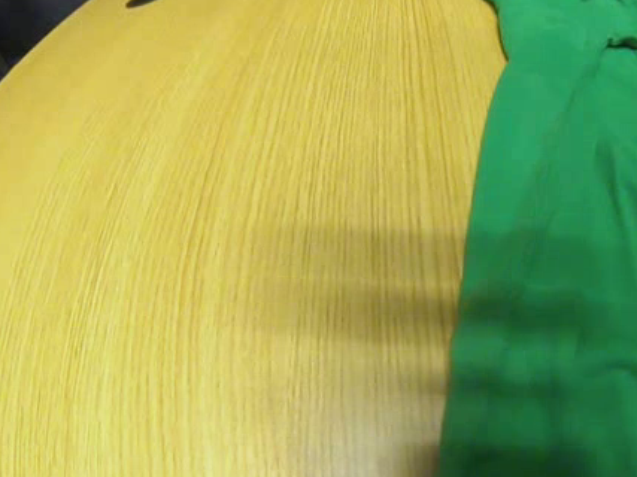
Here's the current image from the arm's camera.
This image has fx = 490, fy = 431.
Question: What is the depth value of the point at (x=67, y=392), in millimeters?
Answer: 180 millimeters

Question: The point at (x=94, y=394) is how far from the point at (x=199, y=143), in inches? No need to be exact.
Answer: 6 inches

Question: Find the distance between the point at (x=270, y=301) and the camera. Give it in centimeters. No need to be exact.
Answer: 19 centimeters

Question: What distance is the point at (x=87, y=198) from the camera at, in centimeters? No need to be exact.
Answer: 25 centimeters

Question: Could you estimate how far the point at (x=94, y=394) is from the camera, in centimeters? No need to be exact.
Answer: 18 centimeters

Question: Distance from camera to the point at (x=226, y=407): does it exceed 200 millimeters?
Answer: No

